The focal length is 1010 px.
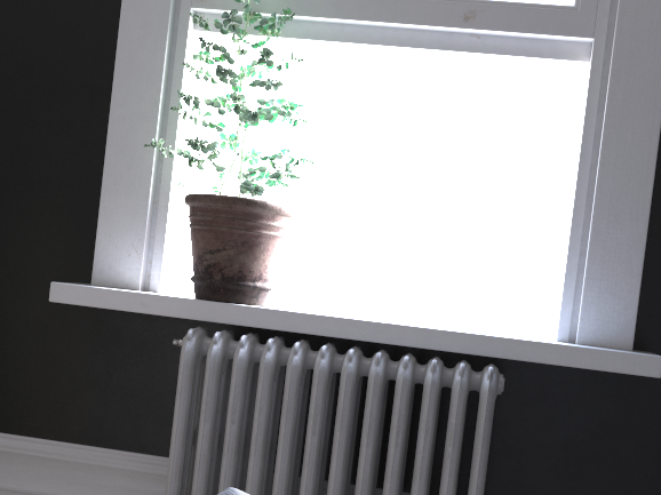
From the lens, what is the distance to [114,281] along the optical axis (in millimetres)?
3525

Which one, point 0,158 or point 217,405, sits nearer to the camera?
point 217,405

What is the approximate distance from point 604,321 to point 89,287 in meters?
1.69

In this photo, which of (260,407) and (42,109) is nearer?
(260,407)

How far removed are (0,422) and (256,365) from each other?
3.49 ft

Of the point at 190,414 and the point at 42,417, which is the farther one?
the point at 42,417

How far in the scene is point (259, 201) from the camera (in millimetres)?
3268

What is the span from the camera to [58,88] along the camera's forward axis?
375cm

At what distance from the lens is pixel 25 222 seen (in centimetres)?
374

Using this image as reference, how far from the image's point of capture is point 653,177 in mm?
3237

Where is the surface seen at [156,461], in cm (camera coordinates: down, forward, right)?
(77, 360, -63)

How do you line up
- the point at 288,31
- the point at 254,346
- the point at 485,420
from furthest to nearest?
the point at 288,31 → the point at 254,346 → the point at 485,420

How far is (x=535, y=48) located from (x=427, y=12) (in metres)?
0.38

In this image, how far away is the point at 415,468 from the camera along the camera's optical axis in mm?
3077

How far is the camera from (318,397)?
313 centimetres

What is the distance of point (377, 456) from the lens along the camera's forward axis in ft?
10.8

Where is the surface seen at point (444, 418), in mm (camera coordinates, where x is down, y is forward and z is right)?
(589, 3444, 391)

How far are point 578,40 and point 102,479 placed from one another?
2.24 meters

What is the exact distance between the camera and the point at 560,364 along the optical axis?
10.2 ft

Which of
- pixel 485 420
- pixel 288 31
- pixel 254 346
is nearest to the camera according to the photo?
pixel 485 420

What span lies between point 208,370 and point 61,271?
0.85 metres

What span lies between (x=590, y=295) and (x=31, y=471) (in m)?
2.08

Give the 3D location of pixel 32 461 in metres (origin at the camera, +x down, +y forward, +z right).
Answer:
(0.78, 3.67, -1.09)
